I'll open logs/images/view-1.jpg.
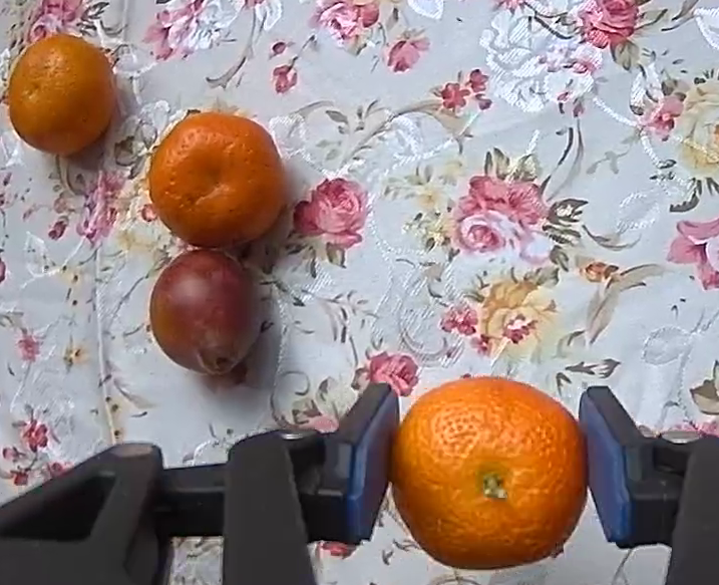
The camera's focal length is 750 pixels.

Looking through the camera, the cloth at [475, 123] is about 234 millimeters away.
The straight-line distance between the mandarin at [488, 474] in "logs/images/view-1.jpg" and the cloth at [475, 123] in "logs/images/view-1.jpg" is 146 millimeters.
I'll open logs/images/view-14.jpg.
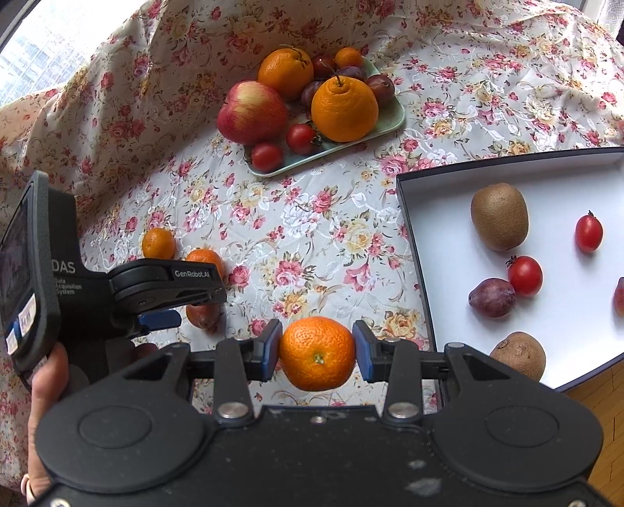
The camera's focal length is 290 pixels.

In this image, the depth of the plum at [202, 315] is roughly 258 millimeters.
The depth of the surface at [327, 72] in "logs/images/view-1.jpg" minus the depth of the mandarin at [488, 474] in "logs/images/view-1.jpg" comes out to 135 millimeters.
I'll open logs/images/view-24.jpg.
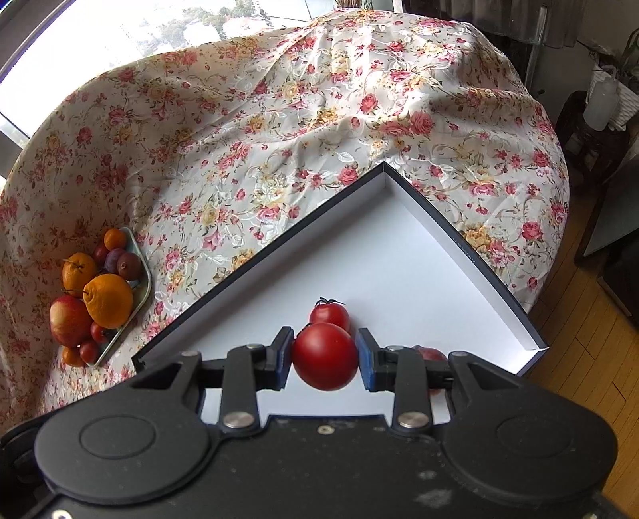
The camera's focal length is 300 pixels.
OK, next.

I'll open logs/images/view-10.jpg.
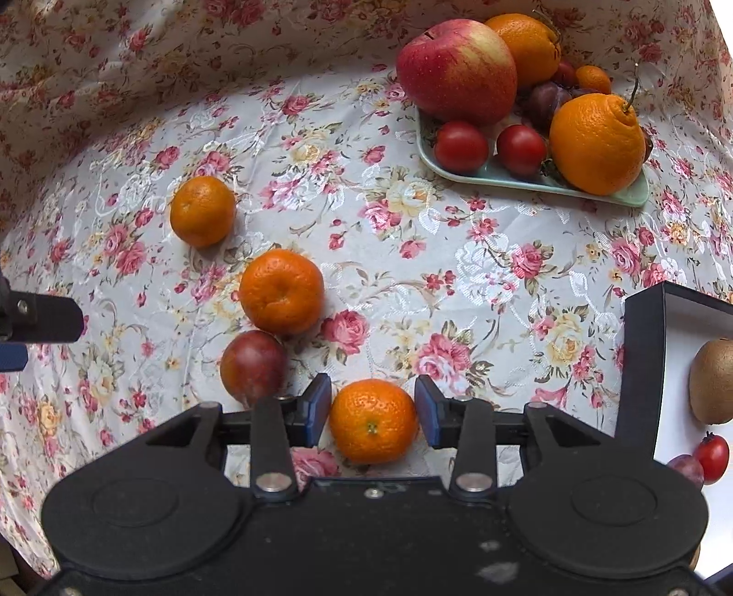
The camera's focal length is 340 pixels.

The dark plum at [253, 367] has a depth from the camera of 147 millimeters.
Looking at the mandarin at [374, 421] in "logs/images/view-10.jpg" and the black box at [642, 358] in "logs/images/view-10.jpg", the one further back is the black box.
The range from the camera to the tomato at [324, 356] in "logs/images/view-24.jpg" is 114 millimeters.
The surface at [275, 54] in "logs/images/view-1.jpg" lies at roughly 255 millimeters from the camera.
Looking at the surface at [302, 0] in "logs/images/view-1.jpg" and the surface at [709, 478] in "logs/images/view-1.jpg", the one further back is the surface at [302, 0] in "logs/images/view-1.jpg".
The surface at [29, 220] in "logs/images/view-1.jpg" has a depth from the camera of 273 millimeters.
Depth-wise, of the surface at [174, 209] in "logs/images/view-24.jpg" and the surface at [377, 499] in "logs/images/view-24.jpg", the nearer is the surface at [377, 499] in "logs/images/view-24.jpg".
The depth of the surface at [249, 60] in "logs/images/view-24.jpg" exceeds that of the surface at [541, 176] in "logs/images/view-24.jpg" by 153 millimeters.
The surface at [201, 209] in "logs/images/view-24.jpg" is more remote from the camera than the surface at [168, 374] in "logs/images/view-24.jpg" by 273 millimeters.
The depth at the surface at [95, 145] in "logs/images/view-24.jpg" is 297 millimeters.
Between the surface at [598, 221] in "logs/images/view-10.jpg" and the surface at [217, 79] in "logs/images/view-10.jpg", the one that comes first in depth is the surface at [598, 221] in "logs/images/view-10.jpg".
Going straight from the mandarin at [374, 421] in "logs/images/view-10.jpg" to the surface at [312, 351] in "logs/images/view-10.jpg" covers 68 millimeters.
